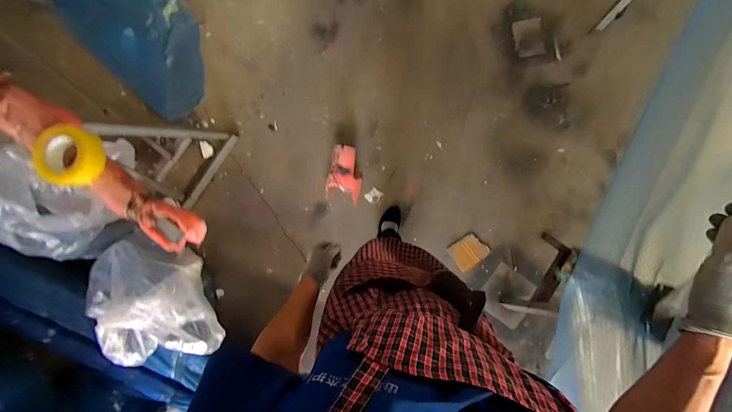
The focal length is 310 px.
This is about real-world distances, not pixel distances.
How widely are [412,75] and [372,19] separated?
0.321 metres

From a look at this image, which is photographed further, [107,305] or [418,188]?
[418,188]

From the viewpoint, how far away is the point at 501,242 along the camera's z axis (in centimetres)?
144.8

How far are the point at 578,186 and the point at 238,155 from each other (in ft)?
5.117

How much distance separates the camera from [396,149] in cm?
143.4

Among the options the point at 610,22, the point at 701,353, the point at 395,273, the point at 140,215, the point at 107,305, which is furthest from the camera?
the point at 610,22

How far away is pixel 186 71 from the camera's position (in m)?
1.517

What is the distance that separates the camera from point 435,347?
302 mm

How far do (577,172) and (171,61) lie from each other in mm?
1935

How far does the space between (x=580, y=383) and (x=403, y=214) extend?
860 millimetres

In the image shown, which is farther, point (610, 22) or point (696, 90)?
point (610, 22)

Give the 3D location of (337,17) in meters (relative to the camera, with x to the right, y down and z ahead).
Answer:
(-0.131, -0.883, 1.475)

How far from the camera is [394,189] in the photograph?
1.441m

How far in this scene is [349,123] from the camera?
143.2 centimetres

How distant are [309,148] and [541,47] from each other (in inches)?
45.78

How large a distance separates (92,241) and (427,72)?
1.563 metres

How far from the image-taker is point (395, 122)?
1.423m

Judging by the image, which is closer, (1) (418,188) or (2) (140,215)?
(2) (140,215)

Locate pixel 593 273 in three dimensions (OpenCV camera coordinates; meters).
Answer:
(0.506, 0.150, 0.700)

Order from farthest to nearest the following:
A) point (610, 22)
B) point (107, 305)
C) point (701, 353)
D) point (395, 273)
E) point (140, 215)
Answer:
point (610, 22) → point (107, 305) → point (140, 215) → point (395, 273) → point (701, 353)

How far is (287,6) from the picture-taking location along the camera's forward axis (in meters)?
1.480

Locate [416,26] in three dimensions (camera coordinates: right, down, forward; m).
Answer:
(0.231, -0.822, 1.439)

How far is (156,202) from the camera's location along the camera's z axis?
73.8 centimetres
